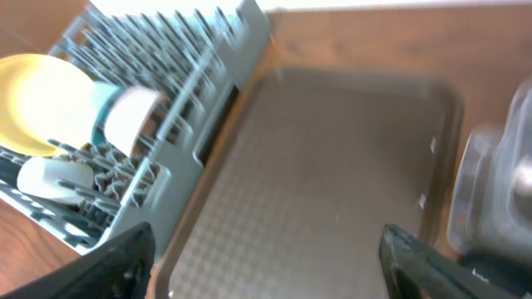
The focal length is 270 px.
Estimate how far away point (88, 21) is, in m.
0.68
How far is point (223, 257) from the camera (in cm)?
35.4
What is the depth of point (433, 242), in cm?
27.6
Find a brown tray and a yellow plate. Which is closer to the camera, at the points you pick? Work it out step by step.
Brown tray: pixel (333, 160), depth ≈ 35.8 cm
Yellow plate: pixel (43, 83), depth ≈ 50.2 cm
Comparison: 35.8 < 50.2
Answer: brown tray
